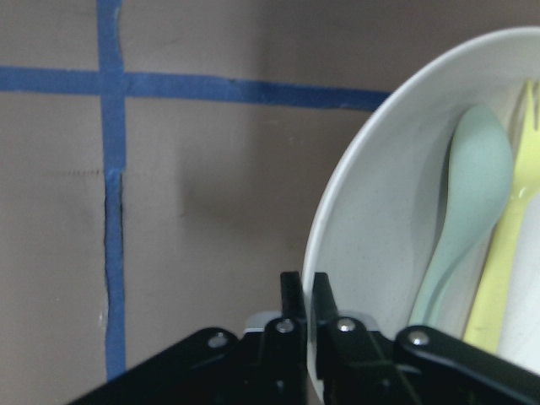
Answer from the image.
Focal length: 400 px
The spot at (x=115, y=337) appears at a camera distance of 8.0 inches.
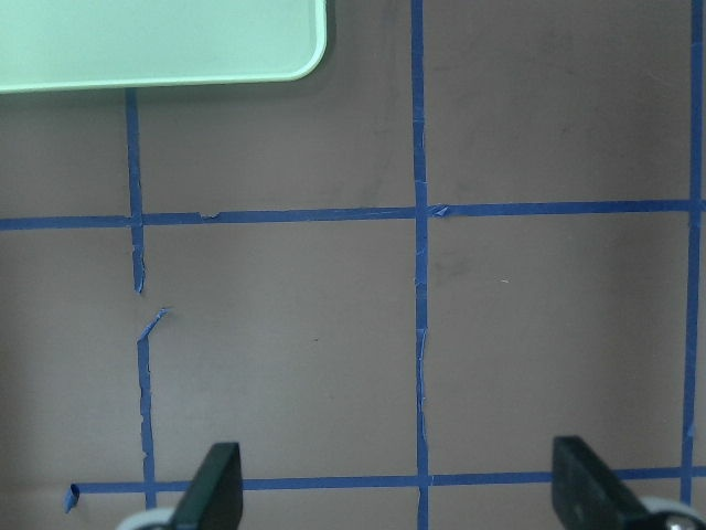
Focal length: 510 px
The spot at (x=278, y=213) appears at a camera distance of 17.4 inches.
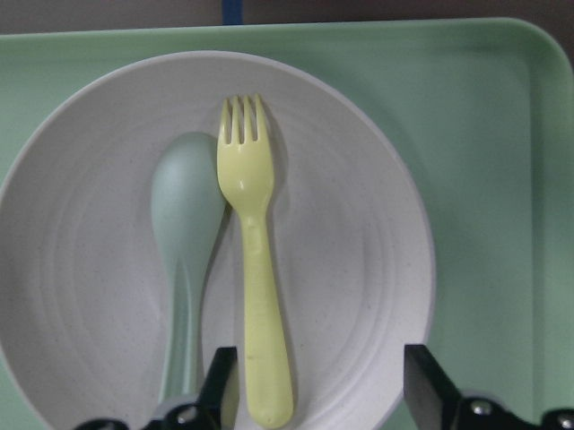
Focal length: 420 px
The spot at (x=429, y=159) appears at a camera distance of 8.1 inches.
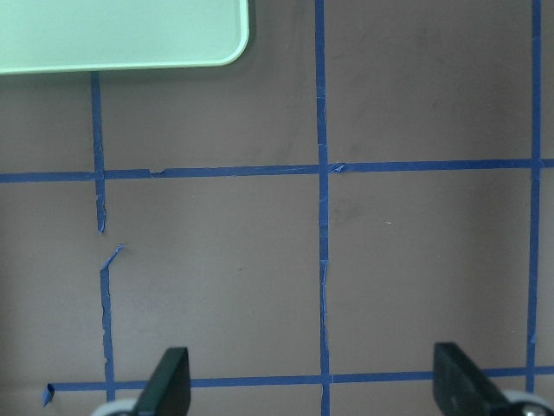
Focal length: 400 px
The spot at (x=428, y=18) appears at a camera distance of 17.1 inches.
